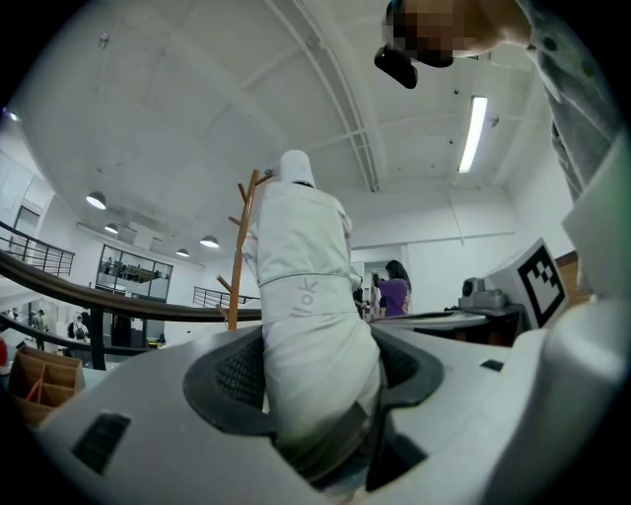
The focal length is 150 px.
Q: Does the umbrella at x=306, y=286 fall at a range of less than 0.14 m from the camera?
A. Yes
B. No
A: A. Yes
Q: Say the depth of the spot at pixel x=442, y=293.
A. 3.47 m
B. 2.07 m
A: B. 2.07 m
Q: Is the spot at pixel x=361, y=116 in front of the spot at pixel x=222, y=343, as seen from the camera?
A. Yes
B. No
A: B. No
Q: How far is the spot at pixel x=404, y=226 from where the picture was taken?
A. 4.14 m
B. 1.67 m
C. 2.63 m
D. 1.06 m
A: C. 2.63 m
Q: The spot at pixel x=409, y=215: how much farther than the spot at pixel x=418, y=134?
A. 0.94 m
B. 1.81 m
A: A. 0.94 m
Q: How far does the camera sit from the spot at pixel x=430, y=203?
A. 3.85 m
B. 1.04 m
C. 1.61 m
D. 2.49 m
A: D. 2.49 m
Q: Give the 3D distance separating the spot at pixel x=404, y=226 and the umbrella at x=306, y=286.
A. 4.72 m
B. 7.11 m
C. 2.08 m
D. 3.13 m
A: D. 3.13 m
